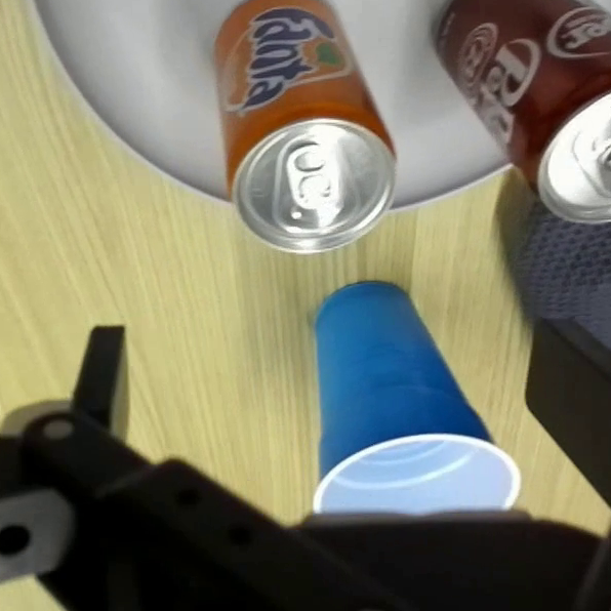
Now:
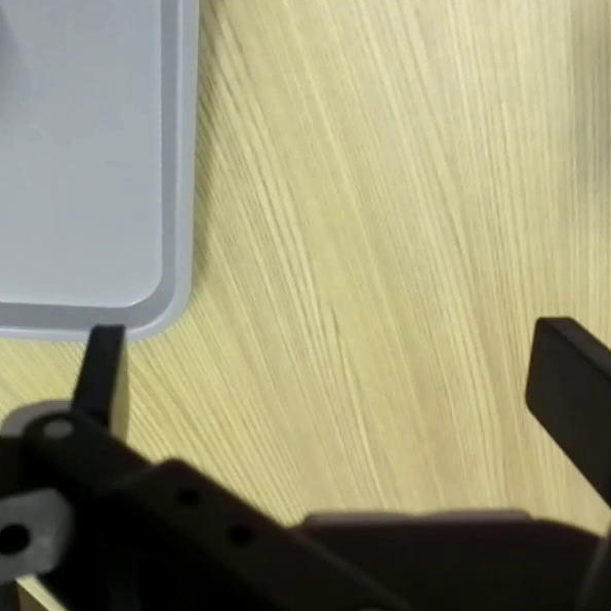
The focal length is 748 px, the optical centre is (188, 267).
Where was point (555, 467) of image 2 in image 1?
hidden
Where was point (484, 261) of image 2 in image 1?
[174, 429]
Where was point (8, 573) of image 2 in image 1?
on the gripper
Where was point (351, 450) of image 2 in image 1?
hidden
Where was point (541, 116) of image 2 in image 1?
[216, 318]
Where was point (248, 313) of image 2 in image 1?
out of view
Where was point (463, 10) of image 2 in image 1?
[139, 225]
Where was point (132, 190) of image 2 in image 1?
out of view
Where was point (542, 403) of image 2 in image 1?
on the gripper
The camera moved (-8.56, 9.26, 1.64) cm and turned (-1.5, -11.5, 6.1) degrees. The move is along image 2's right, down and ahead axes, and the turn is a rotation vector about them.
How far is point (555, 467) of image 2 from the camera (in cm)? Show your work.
Same point in image 1: hidden, so can't triangulate
Depth ≈ 60.6 cm
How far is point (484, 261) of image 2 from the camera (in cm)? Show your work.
Same point in image 1: (174, 429)
Lens distortion: small
Without the rotation = (174, 429) rotated by (1.5, 11.5, -6.1) degrees = (342, 404)
Parallax in y = 404 − 261 = 143 px
Pixels from centre = 404 − 267 = 137 px
Depth = (focal length × move down − pixels from centre × move ahead) / parallax = (748 × 9.26 − 137 × 1.64) / 143 = (6926.48 − 224.68) / 143 = 6701.8 / 143 = 46.9 cm
